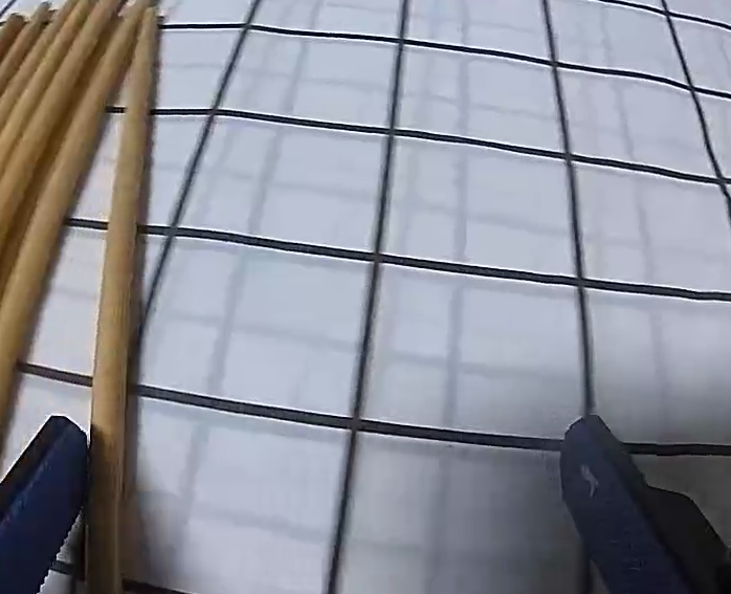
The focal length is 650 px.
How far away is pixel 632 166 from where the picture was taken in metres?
0.160

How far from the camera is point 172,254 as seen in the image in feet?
0.458

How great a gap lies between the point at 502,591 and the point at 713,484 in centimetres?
5.1

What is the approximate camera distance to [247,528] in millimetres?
111

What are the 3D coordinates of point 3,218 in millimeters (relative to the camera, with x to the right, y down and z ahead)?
(-88, -18, 138)

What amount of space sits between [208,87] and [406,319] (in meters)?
0.087

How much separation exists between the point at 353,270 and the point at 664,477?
0.262 ft

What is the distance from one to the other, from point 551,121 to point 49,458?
0.146m

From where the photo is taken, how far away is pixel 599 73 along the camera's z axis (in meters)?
0.178

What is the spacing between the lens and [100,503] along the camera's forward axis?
0.352 ft

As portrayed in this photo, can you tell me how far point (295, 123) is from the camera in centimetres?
16.2

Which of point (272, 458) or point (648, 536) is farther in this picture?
point (272, 458)

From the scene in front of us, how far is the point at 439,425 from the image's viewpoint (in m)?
0.123

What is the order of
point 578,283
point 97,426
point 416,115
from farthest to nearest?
1. point 416,115
2. point 578,283
3. point 97,426

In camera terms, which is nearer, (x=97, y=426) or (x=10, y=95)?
(x=97, y=426)

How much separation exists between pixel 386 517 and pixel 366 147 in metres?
0.090

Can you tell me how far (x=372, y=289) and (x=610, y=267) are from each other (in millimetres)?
56

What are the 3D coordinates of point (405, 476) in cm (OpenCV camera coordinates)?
(0.8, 3.4, 11.8)

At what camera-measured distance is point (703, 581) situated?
0.068 m

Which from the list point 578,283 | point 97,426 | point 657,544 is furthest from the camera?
point 578,283

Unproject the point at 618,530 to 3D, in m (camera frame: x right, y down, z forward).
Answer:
(0.039, 0.036, 0.088)

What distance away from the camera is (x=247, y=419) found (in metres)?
0.122

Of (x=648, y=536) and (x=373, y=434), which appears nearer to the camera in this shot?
(x=648, y=536)
